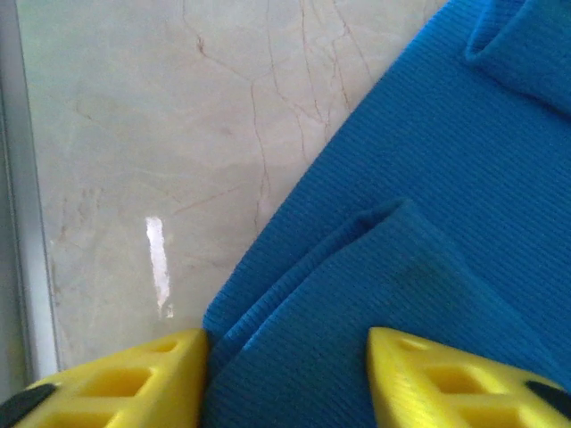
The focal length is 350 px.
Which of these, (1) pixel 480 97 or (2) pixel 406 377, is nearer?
(2) pixel 406 377

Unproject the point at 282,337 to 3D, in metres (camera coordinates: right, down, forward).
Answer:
(0.000, 0.030, 0.086)

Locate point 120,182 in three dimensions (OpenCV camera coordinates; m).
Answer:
(-0.047, -0.010, 0.102)

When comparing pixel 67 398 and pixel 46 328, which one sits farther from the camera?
pixel 46 328

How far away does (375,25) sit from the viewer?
4.15 inches

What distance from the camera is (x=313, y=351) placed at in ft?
0.284

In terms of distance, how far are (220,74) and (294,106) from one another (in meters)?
0.024

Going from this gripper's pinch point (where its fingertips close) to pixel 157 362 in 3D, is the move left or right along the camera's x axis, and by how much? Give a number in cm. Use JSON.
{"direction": "left", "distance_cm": 2.7}

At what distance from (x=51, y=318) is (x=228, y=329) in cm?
5.2

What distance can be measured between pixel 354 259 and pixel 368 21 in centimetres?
7.2

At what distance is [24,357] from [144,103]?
80mm

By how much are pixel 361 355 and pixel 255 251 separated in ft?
0.124

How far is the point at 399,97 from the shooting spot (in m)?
0.100

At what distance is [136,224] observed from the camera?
10.0cm

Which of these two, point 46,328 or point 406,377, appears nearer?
point 406,377

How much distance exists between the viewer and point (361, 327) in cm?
8.8

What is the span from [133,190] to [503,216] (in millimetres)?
104

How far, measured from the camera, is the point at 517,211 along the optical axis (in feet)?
0.309

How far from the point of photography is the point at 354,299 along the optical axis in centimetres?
8.8

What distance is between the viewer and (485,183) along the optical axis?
0.314ft

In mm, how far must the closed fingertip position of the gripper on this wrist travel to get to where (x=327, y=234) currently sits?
32

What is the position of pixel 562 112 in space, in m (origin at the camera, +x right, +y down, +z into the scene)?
(0.079, -0.029, 0.097)

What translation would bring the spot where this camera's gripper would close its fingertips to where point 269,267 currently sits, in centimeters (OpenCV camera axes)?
(-0.5, -2.1, 0.1)

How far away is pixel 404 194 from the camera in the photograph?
0.314 ft
